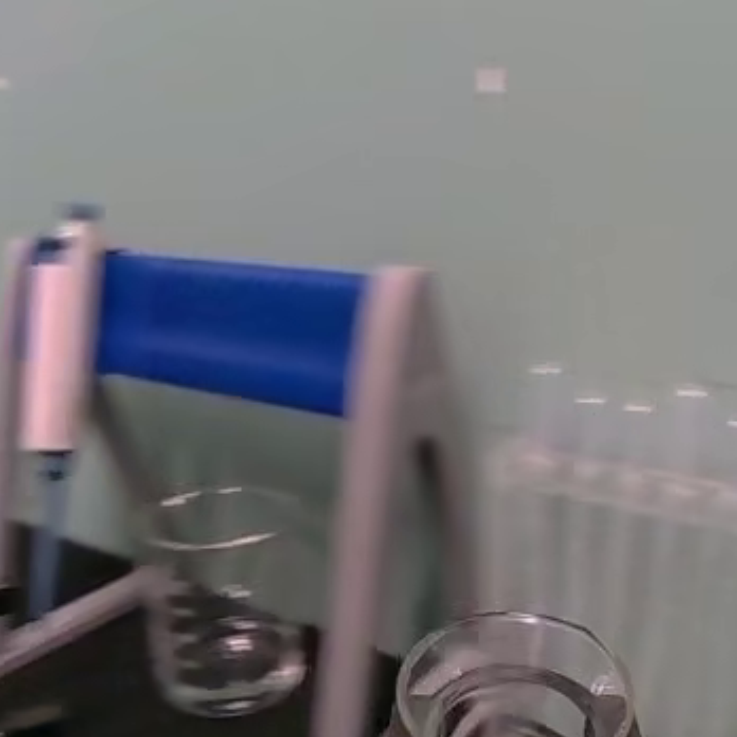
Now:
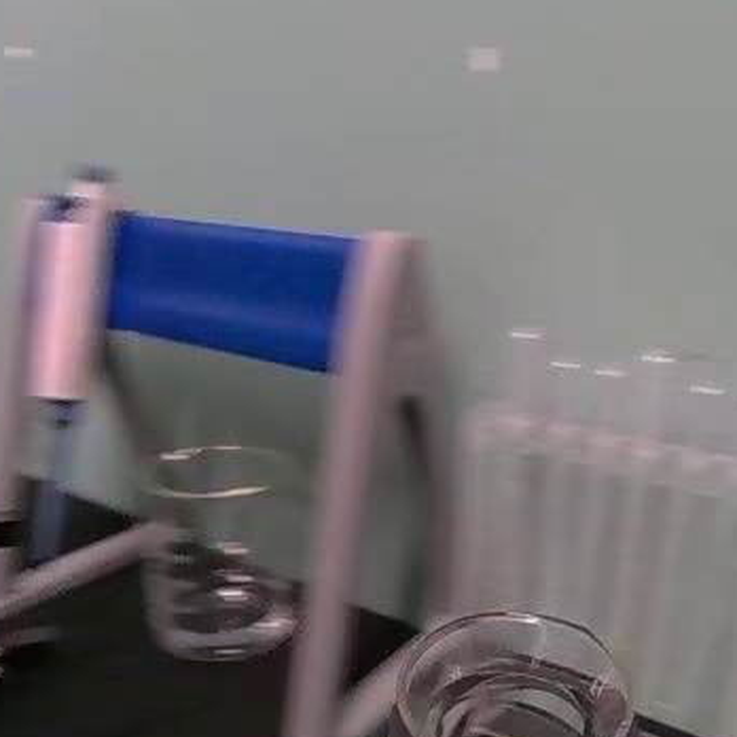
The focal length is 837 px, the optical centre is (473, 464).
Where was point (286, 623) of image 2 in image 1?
[299, 670]
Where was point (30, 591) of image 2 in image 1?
[26, 649]
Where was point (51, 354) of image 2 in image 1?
[41, 403]
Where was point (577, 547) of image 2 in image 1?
[602, 585]
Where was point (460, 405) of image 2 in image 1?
[474, 441]
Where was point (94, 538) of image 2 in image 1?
[91, 587]
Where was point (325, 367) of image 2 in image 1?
[337, 408]
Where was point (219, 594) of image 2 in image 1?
[226, 643]
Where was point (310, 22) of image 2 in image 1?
[305, 49]
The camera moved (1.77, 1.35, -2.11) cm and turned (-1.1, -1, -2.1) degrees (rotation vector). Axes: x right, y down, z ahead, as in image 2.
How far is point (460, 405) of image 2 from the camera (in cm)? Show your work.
Match in image 1: (474, 441)
Lens distortion: small
Corrected for the turn = (474, 441) rotated by (1.1, 1, 2.1) degrees = (490, 425)
Disparity in x = 490 − 460 = 30 px
Pixels from centre = 490 − 473 = 17 px
Depth = (focal length × move right − pixels from centre × move ahead) ÷ disparity = (837 × 1.77 − 17 × (-2.11)) ÷ 30 = (1481.49 − (-35.87)) ÷ 30 = 1517.36 ÷ 30 = 50.6 cm
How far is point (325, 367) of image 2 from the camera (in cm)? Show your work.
Match in image 1: (337, 408)
Lens distortion: small
Corrected for the turn = (337, 408) rotated by (1.1, 1, 2.1) degrees = (354, 387)
Disparity in x = 354 − 325 = 29 px
Pixels from centre = 354 − 473 = -119 px
Depth = (focal length × move right − pixels from centre × move ahead) ÷ disparity = (837 × 1.77 − (-119) × (-2.11)) ÷ 29 = (1481.49 − 251.09) ÷ 29 = 1230.4 ÷ 29 = 42.4 cm
